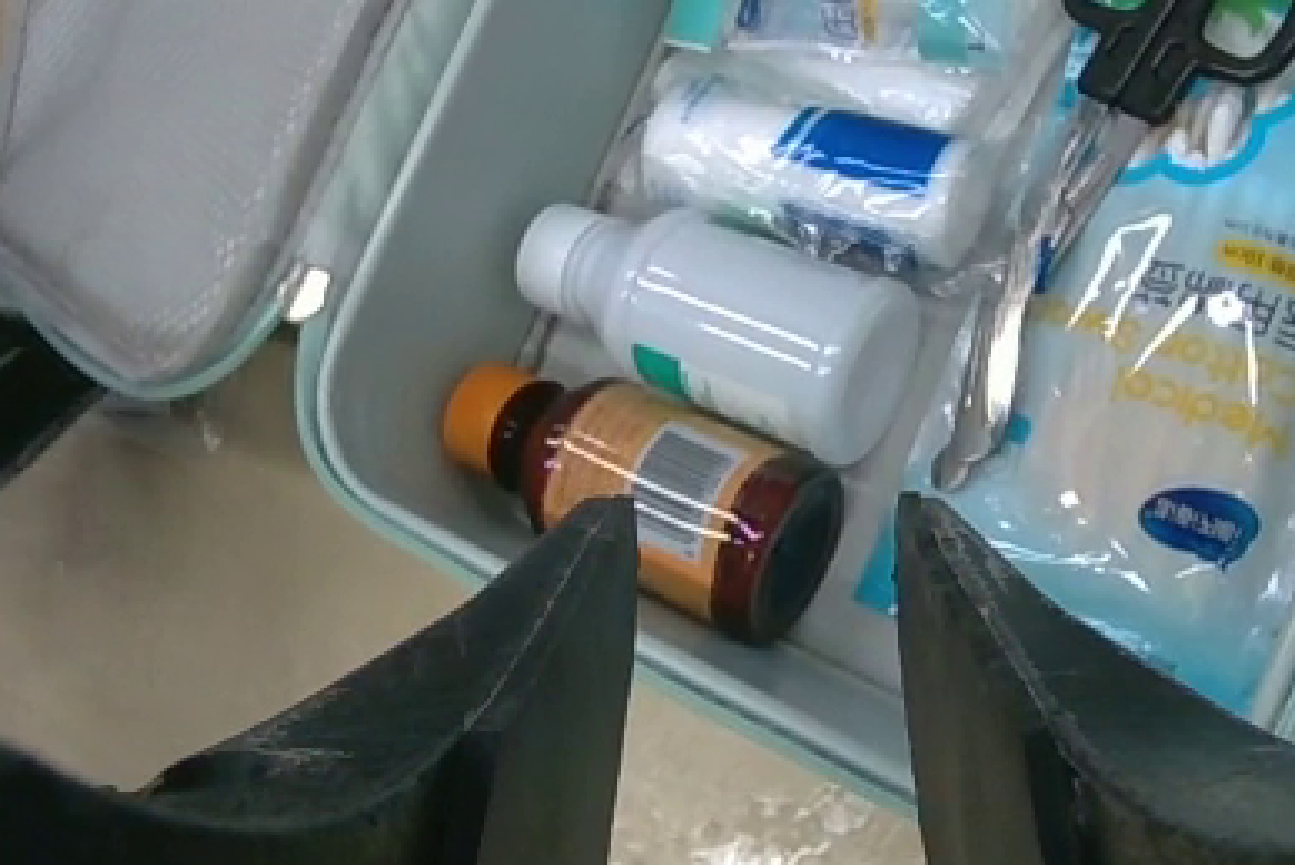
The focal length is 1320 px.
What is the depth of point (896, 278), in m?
0.30
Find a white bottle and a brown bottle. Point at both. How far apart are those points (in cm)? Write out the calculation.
White bottle: pixel (786, 345), depth ≈ 29.4 cm
Brown bottle: pixel (739, 515), depth ≈ 28.9 cm
Offset across the image ≈ 3.9 cm
Depth offset = 29.4 - 28.9 = 0.5 cm
Straight-line distance = √(offset across the image² + depth offset²) = √(3.9² + 0.5²) = 3.9 cm
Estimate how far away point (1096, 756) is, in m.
0.07
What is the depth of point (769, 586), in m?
0.29
